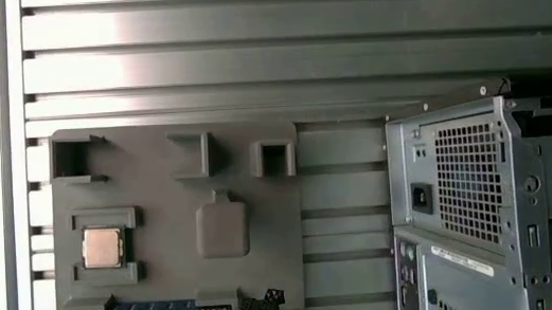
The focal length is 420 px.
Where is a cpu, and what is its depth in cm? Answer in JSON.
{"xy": [103, 249], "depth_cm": 35.7}
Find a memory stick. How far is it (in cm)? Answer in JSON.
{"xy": [156, 308], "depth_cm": 35.7}
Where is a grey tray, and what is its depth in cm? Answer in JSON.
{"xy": [266, 247], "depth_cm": 37.4}
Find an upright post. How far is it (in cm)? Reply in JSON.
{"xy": [206, 155], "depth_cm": 33.6}
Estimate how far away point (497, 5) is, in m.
0.392
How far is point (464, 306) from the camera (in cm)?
26.8
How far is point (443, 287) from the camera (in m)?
0.294
